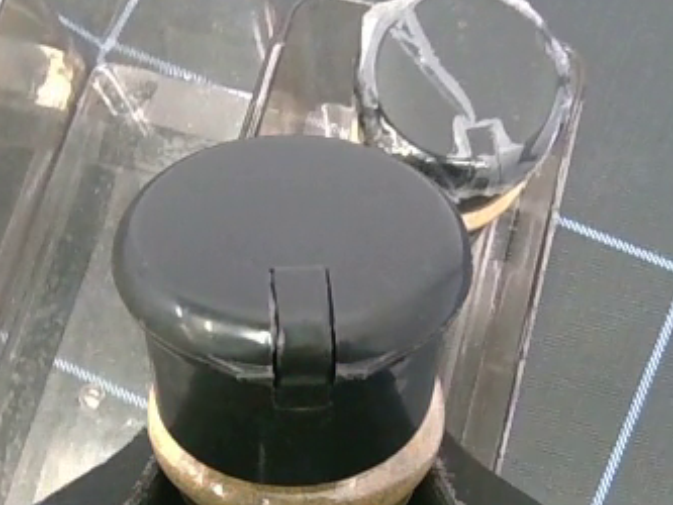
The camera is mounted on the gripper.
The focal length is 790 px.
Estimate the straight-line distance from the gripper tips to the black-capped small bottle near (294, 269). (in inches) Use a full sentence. The gap between the jaw tips and the black-capped small bottle near (294, 269) is about 2.7 inches.
